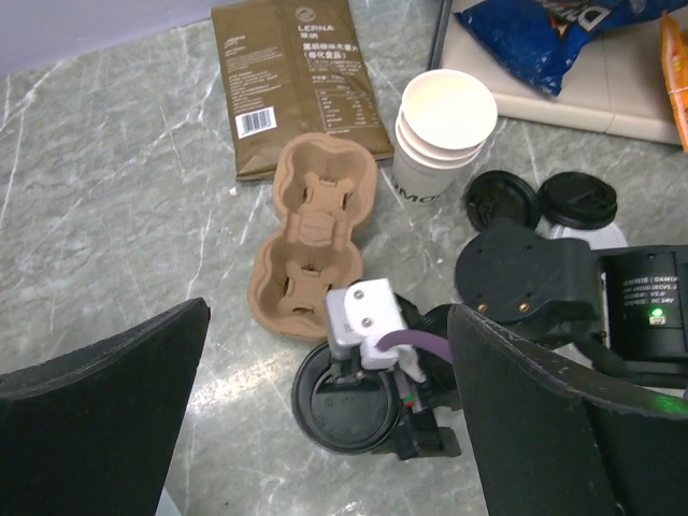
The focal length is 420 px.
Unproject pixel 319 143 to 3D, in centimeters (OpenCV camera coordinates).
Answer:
(-2.4, -12.6, 45.3)

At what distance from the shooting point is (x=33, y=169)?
49.9 centimetres

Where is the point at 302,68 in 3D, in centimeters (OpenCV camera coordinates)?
(-5.0, -24.2, 52.7)

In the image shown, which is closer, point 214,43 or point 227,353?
point 227,353

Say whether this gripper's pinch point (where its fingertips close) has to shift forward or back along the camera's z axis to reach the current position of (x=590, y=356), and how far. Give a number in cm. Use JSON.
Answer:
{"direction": "forward", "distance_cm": 9.4}

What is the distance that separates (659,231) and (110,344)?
62.1 cm

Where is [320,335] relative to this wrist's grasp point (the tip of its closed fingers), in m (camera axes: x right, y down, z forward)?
(-0.014, 0.051, 0.238)

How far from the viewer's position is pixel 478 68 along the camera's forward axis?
21.48 inches

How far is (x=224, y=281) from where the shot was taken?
1.536 feet

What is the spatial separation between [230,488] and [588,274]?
1.209ft

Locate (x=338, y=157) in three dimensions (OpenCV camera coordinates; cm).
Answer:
(-0.5, -11.3, 46.3)

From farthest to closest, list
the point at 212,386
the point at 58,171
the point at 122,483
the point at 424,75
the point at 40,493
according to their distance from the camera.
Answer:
the point at 58,171 → the point at 212,386 → the point at 424,75 → the point at 122,483 → the point at 40,493

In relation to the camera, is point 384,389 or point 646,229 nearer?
point 384,389

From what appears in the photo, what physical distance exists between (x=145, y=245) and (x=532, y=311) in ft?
1.36

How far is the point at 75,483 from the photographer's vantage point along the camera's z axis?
7.8 cm

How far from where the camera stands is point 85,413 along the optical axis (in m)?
0.08

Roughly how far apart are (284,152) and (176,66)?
243mm

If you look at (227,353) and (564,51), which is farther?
(564,51)

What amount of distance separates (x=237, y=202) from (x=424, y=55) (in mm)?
338

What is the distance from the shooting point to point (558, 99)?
539 mm

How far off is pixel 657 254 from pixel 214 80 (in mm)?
527

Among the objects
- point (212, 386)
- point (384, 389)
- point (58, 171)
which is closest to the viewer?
point (384, 389)

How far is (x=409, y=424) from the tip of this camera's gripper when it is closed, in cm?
17.2

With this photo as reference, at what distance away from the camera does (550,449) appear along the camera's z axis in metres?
0.07

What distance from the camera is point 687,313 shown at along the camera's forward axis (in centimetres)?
23.5

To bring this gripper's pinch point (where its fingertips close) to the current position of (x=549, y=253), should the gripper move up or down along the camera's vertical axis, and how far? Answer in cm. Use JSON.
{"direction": "up", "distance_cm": 2.2}

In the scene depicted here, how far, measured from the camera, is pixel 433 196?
0.48m
